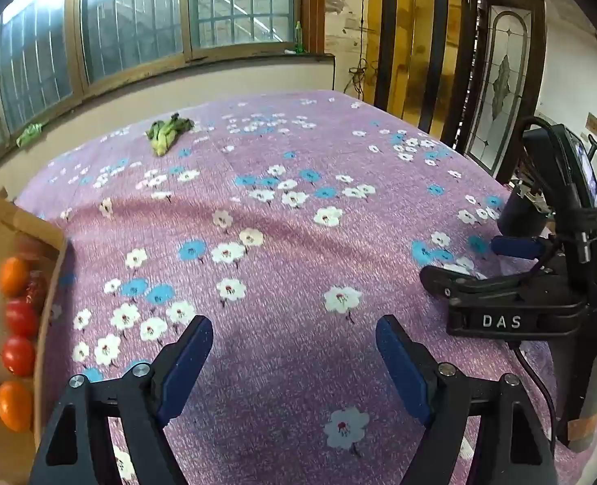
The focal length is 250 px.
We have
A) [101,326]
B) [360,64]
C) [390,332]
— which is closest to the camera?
[390,332]

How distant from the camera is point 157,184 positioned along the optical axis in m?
0.271

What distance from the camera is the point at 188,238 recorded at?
7.94 inches

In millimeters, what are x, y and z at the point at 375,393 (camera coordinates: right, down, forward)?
(43, 83, 116)

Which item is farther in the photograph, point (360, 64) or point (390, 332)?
point (360, 64)

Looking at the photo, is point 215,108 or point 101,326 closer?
point 101,326

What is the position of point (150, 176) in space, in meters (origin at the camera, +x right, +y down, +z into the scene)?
(-0.199, -0.091, 0.290)

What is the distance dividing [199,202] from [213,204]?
14mm

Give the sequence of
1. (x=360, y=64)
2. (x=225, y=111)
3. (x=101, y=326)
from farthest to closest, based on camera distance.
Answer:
(x=360, y=64), (x=225, y=111), (x=101, y=326)

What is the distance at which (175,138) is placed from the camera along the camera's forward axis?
1.281 ft

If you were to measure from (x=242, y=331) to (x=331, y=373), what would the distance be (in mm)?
59

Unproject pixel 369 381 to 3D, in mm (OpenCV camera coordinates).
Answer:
(40, 77, 121)

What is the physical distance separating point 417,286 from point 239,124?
40.7 cm

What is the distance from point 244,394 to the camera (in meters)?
0.116

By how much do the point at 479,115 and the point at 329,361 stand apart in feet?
8.322

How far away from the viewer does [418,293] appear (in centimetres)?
16.2

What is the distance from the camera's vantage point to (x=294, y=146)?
338 mm

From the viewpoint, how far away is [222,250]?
19.4 centimetres

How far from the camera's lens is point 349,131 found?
1.300ft

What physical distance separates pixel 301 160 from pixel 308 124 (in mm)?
155

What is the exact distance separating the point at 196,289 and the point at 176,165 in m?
0.222

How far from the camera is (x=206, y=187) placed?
25.9 centimetres

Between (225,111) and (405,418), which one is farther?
(225,111)
